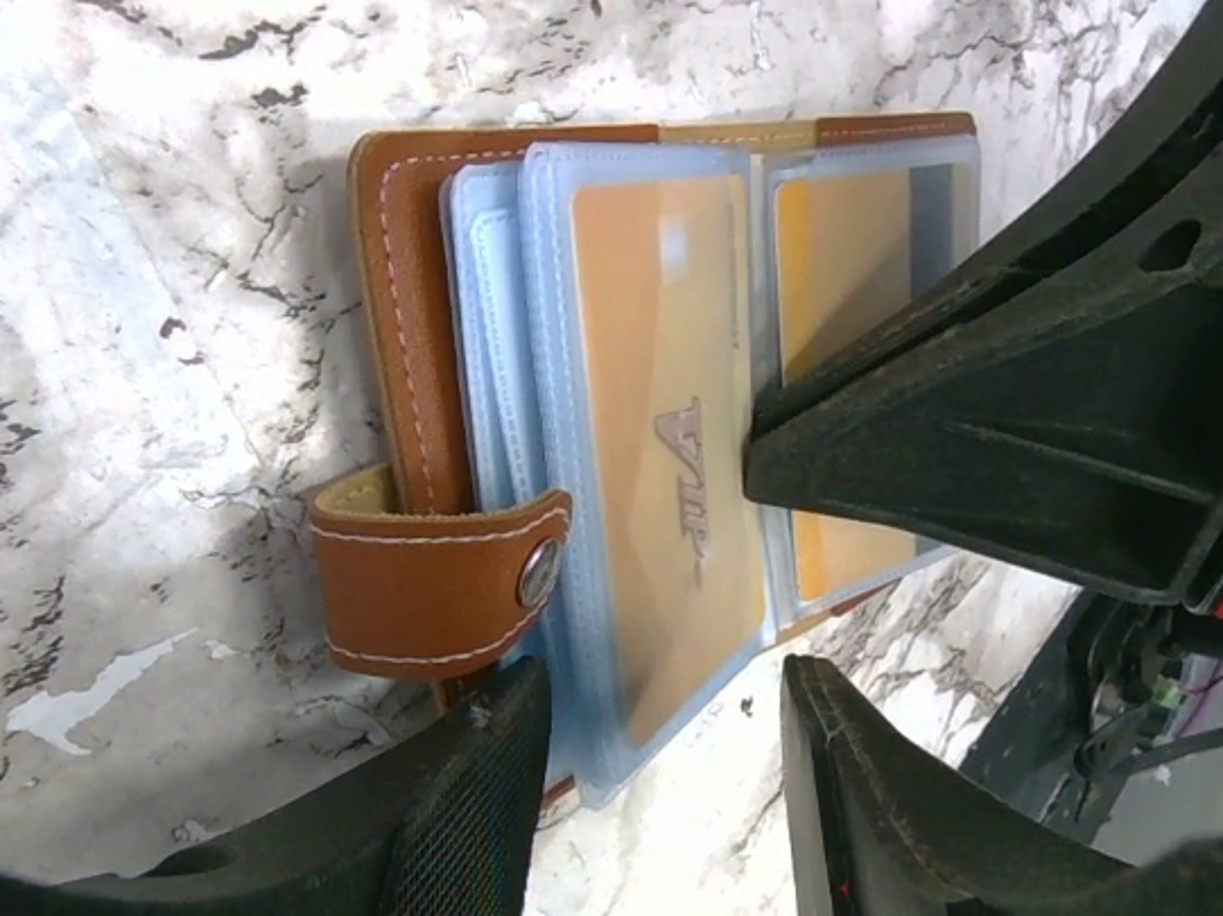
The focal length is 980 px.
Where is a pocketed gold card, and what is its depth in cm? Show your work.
Pixel: (658, 231)
Edge pixels: (657, 181), (686, 700)
Apparent span = √((686 − 657)² + (700 − 181)²) = 520 px
Actual span ≈ 8.5 cm
Depth = focal length × actual span / apparent span = 980 × 8.5 / 520 = 16.0 cm
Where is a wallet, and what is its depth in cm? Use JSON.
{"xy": [507, 209], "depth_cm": 12.3}
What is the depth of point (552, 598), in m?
0.140
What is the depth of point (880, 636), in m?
0.254
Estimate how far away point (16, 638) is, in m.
0.106
